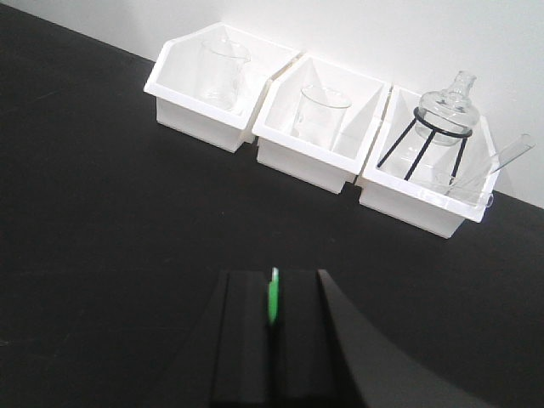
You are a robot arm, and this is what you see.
> What's the distance between the spot at [420, 31] and the spot at [366, 31] (mm)? Digits only.
81
> please estimate depth for the spot at [420, 31]
Report lengths in mm. Digits only.
652
> Hey, which is nearer the camera, the spot at [381, 183] or the spot at [228, 320]?
spot at [228, 320]
> For the spot at [368, 137] and the spot at [128, 114], which is farther from the camera?
spot at [128, 114]
> distance from camera to the spot at [366, 31] (mm)? Digits only.
676
> The spot at [536, 110] — depth (mm)? Digits only.
659
